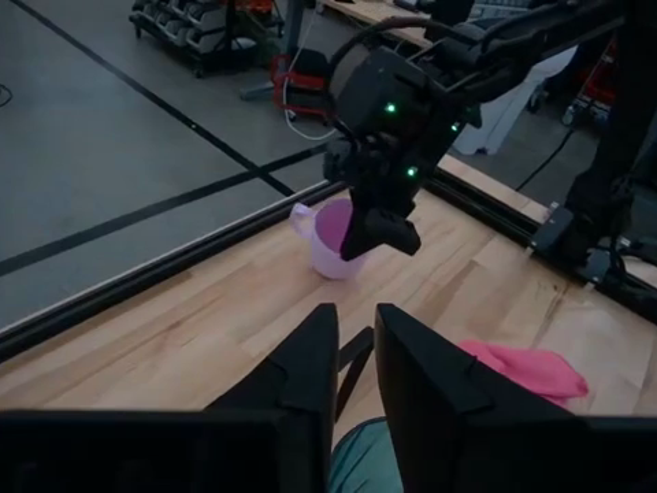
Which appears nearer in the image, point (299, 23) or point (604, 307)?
point (604, 307)

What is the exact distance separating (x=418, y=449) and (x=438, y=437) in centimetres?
1.1

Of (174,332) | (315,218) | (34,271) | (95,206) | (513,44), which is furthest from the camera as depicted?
(95,206)

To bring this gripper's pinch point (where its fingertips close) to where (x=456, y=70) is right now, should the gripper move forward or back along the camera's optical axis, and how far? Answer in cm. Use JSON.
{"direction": "forward", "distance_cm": 30.1}

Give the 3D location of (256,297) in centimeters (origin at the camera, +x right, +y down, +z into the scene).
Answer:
(-9.0, 6.4, 54.9)

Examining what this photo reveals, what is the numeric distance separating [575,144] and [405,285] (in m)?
3.654

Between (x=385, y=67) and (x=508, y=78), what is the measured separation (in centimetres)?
11.5

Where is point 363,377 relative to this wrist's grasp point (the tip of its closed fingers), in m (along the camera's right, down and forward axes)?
(0.033, 0.129, 0.395)

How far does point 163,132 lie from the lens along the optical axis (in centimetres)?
257.8

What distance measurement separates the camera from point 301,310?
552mm

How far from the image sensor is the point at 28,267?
1625 mm

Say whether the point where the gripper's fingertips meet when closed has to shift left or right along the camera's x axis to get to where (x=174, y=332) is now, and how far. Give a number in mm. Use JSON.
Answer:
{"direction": "left", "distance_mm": 177}

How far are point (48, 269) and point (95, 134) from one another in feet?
3.456

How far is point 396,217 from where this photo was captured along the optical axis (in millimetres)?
430

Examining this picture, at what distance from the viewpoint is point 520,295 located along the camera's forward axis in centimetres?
68.5

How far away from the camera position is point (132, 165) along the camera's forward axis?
2.272 m

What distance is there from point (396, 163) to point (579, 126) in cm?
418.2

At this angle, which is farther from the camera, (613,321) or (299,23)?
(299,23)

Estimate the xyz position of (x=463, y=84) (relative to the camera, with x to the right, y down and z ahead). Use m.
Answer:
(0.122, -0.147, 0.406)

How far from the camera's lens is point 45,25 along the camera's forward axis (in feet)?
10.867

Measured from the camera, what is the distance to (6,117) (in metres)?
2.316

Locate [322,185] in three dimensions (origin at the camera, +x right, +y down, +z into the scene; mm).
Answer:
(-11, -102, 745)

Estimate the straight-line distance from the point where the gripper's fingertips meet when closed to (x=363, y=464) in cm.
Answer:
13.9

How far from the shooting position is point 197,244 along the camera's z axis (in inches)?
22.66

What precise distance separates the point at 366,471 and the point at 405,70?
12.68 inches

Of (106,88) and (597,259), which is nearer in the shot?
(597,259)

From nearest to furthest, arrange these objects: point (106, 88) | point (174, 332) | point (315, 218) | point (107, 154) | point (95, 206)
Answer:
point (174, 332) < point (315, 218) < point (95, 206) < point (107, 154) < point (106, 88)
